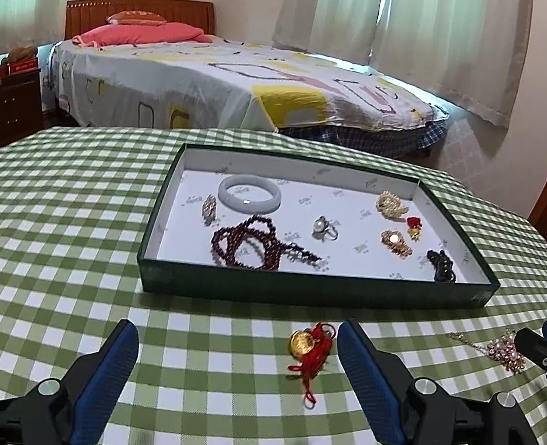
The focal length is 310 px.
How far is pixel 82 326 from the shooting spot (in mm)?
172

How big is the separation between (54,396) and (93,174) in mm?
343

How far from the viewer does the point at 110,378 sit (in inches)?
3.05

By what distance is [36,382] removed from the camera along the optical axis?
0.420ft

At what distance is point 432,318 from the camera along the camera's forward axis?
0.24 m

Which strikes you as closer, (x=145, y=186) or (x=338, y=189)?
(x=145, y=186)

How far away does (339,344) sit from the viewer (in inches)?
4.49

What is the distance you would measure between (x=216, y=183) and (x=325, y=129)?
1.489 feet

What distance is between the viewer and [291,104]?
61.8 centimetres

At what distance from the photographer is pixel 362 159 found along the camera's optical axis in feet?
1.95

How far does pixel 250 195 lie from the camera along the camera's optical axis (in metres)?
0.35

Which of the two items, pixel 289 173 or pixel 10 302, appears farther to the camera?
pixel 289 173

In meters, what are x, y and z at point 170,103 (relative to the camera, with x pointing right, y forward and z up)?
(-0.252, 0.710, 0.304)

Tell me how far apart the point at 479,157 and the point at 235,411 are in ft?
6.06

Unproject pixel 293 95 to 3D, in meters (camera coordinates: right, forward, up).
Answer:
(0.047, 0.618, 0.270)

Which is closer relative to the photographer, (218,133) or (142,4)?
(218,133)

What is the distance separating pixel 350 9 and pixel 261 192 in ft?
6.10
